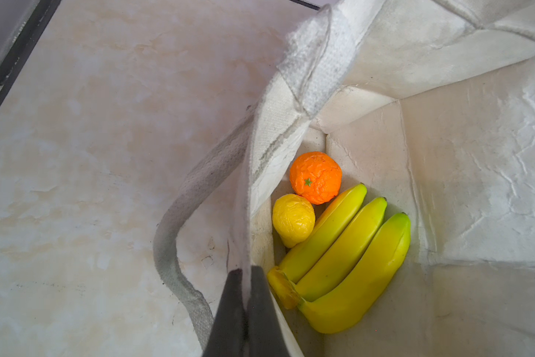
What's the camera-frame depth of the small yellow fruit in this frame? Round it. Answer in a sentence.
Relative to the camera, the small yellow fruit sits at a depth of 30 cm.
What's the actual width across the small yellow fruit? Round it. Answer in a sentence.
A gripper closing on the small yellow fruit needs an opening of about 5 cm.
